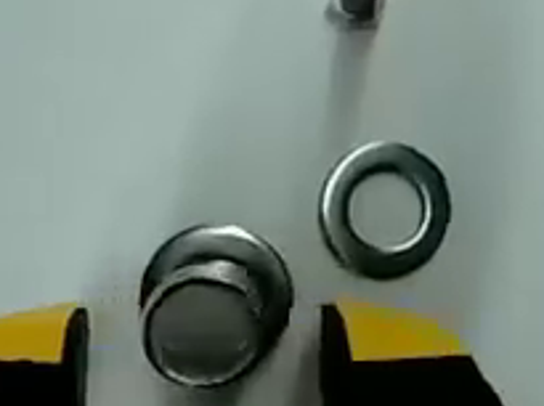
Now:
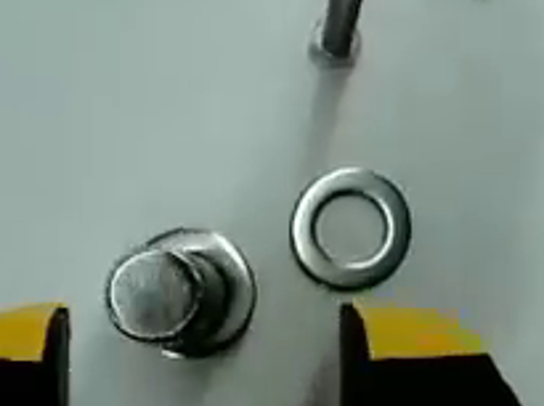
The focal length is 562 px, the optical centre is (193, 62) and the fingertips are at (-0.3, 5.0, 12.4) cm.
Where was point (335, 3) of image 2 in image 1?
out of view
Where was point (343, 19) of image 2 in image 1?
out of view
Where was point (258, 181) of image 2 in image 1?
[279, 156]
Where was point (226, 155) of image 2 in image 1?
[242, 131]
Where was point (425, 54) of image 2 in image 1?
[447, 14]
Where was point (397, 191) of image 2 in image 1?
[434, 167]
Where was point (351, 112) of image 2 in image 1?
[375, 79]
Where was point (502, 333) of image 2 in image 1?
[528, 316]
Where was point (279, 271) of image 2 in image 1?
[310, 258]
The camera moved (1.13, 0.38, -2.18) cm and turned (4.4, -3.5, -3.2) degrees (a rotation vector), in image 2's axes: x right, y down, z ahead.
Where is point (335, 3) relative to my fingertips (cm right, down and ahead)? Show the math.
Match in image 1: out of view, so can't triangulate
Depth by eye ≈ 15.1 cm
Right of the camera = (x - centre x) · depth / focal length = (335 - 193) · 15.1 / 562 = 3.8 cm
Down from the camera = (y - centre y) · depth / focal length = (3 - 62) · 15.1 / 562 = -1.6 cm
From the fingertips = (right, down, depth) - fingertips = (3.8, -1.6, 15.1) - (-0.3, 5.0, 12.4) = (4.1, -6.6, 2.7) cm
Between the fingers? no
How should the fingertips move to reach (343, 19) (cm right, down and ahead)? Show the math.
Match in image 1: out of view, so can't triangulate
Depth by eye ≈ 15.6 cm
Right of the camera = (x - centre x) · depth / focal length = (343 - 193) · 15.6 / 562 = 4.2 cm
Down from the camera = (y - centre y) · depth / focal length = (19 - 62) · 15.6 / 562 = -1.2 cm
From the fingertips = (right, down, depth) - fingertips = (4.2, -1.2, 15.6) - (-0.3, 5.0, 12.4) = (4.5, -6.2, 3.2) cm
Between the fingers? no
